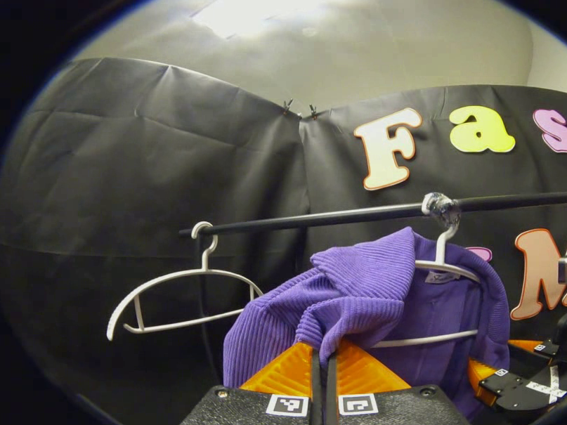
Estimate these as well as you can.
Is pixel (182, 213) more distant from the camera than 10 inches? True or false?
true
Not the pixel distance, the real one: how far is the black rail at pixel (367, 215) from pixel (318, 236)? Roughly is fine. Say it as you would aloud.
twenty-two inches
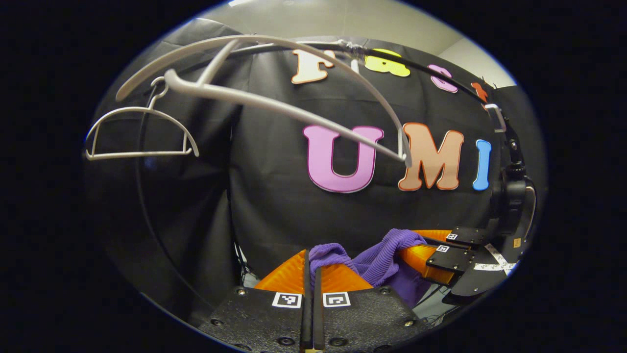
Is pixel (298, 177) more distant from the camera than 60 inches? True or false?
false
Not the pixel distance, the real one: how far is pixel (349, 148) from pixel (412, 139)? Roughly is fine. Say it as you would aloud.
ten inches
